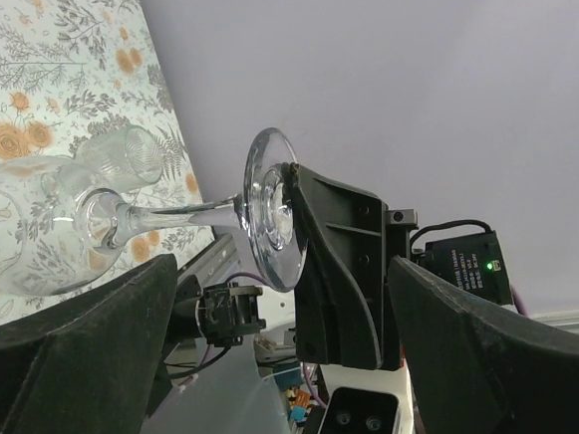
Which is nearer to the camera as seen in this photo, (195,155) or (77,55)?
(77,55)

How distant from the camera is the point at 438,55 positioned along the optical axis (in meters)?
0.641

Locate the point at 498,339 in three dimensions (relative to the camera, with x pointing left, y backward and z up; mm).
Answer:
(-39, -73, -23)

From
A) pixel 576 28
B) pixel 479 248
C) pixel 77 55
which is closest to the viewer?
pixel 479 248

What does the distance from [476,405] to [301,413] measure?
1041mm

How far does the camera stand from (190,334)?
569 mm

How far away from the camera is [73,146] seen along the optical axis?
0.482 m

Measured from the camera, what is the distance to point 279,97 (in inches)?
29.05

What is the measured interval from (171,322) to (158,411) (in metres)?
0.122

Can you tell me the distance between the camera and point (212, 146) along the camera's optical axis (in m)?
0.798

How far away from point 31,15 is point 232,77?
0.350 metres

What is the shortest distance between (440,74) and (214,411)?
69.2 cm

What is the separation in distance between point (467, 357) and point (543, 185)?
2.381ft

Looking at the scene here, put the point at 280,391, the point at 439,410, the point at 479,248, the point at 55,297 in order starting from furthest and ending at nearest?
1. the point at 280,391
2. the point at 55,297
3. the point at 479,248
4. the point at 439,410

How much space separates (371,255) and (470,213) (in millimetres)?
581

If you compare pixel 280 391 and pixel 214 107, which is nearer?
pixel 214 107

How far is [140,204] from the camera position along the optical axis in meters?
0.587

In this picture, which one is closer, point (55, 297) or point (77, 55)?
point (55, 297)

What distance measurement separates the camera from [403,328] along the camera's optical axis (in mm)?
128

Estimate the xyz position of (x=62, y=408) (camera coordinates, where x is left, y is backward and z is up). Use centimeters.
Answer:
(4.3, -7.2, -3.6)

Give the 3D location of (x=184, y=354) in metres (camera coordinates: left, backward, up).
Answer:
(0.166, -0.617, -0.219)

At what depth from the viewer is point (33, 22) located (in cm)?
46.0

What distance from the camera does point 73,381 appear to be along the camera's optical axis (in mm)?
76
